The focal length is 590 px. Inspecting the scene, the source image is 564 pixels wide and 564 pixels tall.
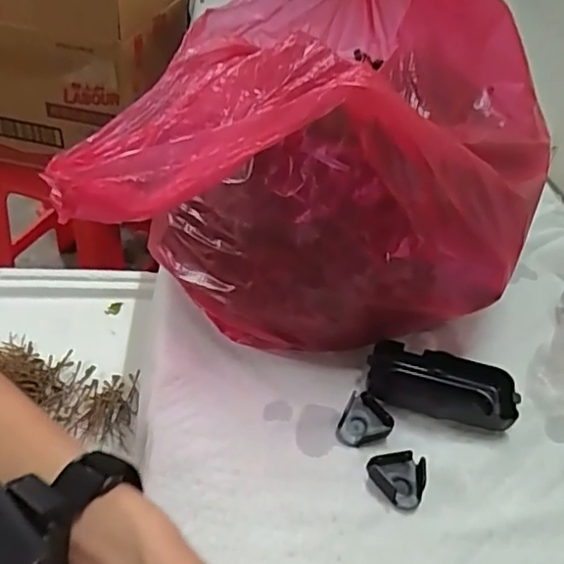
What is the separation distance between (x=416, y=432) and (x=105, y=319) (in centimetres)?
69.9

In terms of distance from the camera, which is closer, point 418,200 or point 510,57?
point 418,200

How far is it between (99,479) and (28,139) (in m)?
1.03

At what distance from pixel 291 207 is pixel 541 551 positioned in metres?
0.28

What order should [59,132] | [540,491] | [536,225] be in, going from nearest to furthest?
[540,491] → [536,225] → [59,132]

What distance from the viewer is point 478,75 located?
56.2cm

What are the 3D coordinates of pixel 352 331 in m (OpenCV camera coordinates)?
(0.053, 0.038, 0.451)

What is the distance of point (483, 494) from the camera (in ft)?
1.34

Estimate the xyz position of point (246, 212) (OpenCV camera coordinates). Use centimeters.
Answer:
(-2.6, -4.9, 42.5)

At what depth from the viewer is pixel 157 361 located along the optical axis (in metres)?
0.46

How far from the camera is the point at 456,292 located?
44.0 centimetres

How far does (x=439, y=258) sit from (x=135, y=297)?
0.71 m

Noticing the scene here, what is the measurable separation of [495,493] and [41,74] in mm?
1010

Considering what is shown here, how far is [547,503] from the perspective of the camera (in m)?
0.41

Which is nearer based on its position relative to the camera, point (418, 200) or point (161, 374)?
point (418, 200)

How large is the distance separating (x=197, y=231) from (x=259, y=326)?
0.09m

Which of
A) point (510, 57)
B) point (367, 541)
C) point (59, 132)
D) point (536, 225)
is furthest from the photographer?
point (59, 132)

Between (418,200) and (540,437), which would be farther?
(540,437)

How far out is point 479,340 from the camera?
0.53 metres

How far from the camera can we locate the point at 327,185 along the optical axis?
1.386 feet

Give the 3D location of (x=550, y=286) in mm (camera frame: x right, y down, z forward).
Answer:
(271, 4, 601)

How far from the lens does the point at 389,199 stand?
43.0 cm

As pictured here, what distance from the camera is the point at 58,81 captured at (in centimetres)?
106.3
